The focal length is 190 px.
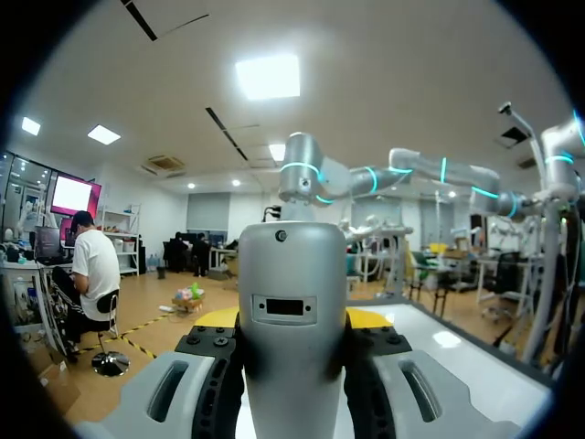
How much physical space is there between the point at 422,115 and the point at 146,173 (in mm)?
5627

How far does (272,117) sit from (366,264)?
409.2 centimetres

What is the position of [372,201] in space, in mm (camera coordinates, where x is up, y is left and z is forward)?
(723, -2192, 5325)

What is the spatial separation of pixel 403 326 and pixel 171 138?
11.775ft

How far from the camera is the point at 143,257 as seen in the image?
3.746 m

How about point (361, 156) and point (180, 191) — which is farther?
point (180, 191)

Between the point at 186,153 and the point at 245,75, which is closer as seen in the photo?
the point at 245,75

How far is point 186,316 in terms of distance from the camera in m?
2.012

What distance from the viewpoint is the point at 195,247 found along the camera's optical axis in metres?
4.755

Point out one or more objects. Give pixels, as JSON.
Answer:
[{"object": "probe", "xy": [290, 365]}]

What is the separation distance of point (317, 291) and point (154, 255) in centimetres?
589.1

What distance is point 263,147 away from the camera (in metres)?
3.161

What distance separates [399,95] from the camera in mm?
1602

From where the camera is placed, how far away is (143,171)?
11.466ft

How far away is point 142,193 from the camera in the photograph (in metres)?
3.838

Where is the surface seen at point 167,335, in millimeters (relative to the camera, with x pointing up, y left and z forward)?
(-1131, 1346, 1443)

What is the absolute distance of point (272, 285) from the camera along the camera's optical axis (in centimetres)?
7.5

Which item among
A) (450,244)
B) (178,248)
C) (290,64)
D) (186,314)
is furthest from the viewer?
(178,248)
